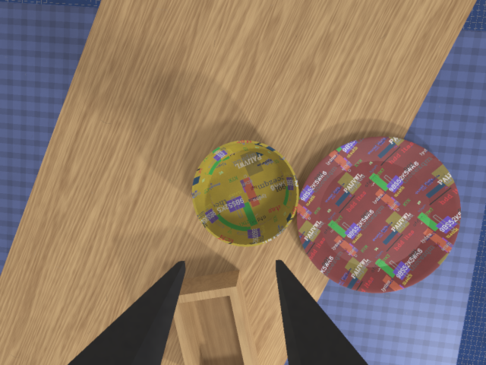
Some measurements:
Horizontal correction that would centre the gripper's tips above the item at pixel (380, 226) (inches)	5.3
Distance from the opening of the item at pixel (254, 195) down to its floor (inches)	1.6
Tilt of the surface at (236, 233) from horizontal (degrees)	77
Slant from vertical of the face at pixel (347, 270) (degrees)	69
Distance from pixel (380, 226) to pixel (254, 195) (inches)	5.4
